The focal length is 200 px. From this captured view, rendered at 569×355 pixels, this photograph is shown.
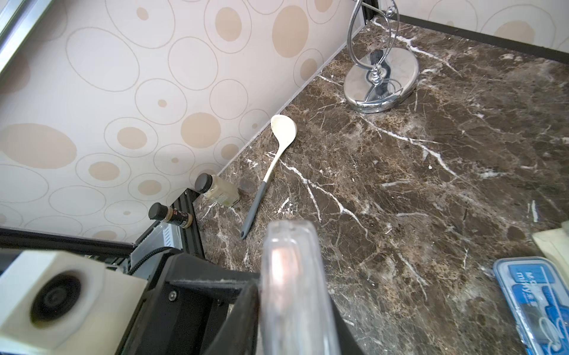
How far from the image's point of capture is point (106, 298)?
0.120m

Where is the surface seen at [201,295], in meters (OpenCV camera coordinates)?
(-0.067, 0.091, 0.163)

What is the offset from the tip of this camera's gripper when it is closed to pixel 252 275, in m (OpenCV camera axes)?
(-0.022, 0.011, 0.038)

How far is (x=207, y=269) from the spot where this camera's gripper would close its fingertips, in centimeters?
7.3

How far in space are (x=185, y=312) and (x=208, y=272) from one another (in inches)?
1.54

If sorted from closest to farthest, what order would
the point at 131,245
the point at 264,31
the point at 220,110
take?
the point at 264,31
the point at 220,110
the point at 131,245

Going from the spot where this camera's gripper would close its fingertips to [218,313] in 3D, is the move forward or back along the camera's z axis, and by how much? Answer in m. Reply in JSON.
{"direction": "forward", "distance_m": 0.072}

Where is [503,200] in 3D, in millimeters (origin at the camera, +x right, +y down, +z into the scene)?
(293, 30, 264)

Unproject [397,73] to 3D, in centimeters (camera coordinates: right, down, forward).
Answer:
(22.6, -19.0, 39.4)

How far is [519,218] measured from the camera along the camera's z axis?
0.822 feet

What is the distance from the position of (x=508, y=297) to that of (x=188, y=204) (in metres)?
0.669

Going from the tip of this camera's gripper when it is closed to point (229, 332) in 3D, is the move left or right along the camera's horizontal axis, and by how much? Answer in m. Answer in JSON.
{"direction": "left", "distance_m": 0.018}

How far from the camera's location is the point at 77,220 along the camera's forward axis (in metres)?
0.539

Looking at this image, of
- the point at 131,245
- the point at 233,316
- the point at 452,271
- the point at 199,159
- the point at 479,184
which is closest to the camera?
the point at 233,316

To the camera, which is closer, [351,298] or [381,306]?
[381,306]

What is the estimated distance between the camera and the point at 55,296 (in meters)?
0.091

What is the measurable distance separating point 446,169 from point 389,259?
6.25 inches

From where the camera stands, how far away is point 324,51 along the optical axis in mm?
572

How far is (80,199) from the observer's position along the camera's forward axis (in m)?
0.508

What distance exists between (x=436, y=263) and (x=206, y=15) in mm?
571

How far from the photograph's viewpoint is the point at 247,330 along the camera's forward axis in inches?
2.72

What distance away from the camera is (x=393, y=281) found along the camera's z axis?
0.948 ft

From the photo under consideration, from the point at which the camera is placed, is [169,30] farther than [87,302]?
Yes

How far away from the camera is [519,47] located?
1.073 feet

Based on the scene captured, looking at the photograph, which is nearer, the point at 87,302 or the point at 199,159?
the point at 87,302

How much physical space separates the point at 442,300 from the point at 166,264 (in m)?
0.325

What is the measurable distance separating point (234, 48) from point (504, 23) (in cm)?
51.2
